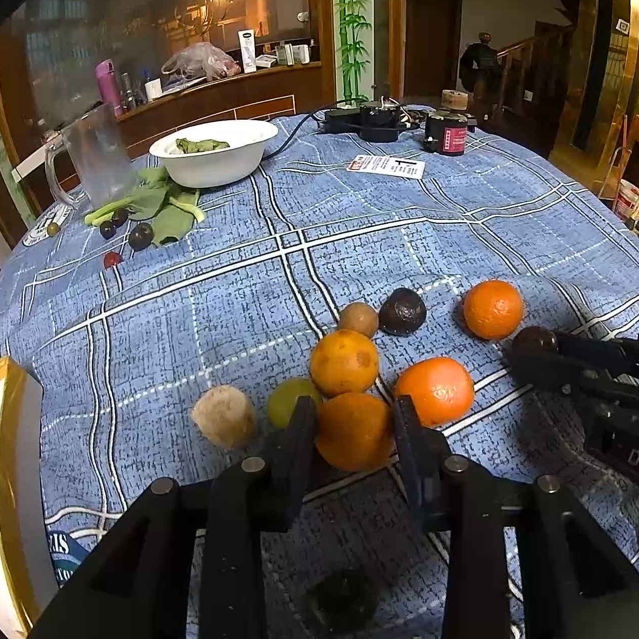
As far as I can tell, the brown fruit at pixel (360, 317) is 160 millimeters from the camera.
A grasp on the dark fruit at pixel (401, 313) requires a jaw opening of about 24 millimeters.
The distance between the camera and the dark fruit at pixel (401, 313) comes out to 165 millimeters.
